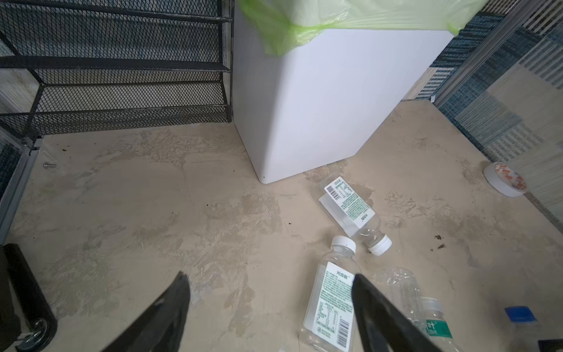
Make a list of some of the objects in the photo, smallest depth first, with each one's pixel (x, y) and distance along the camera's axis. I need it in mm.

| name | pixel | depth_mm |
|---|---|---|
| green plastic bag | [283, 25] | 189 |
| white trash bin | [315, 104] | 265 |
| clear plastic bottle | [329, 324] | 267 |
| clear plastic bottle | [439, 333] | 283 |
| clear plastic bottle | [400, 285] | 298 |
| black metal mesh shelf | [105, 19] | 325 |
| clear plastic bottle | [377, 242] | 346 |
| black metal mesh shelf | [68, 77] | 357 |
| black metal mesh shelf | [54, 98] | 357 |

